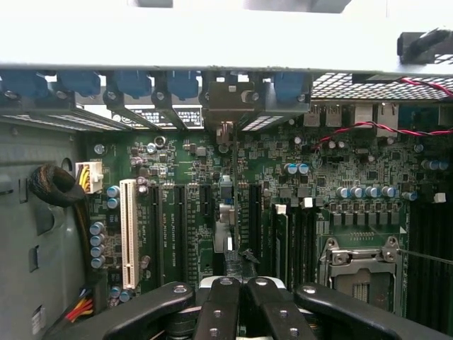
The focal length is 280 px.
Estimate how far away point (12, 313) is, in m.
0.149
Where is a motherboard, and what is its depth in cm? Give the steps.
Position in the image: (308, 209)
Opposite edges: (90, 201), (410, 211)
Size in the image = sqrt((410 - 90)^2 + (211 - 201)^2) = 320 px
Physical size: about 27.3 cm
Distance from the camera = focal length * physical size / size in the image = 280 * 27.3 / 320 = 23.9 cm
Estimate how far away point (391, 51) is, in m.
0.082
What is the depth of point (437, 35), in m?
0.075
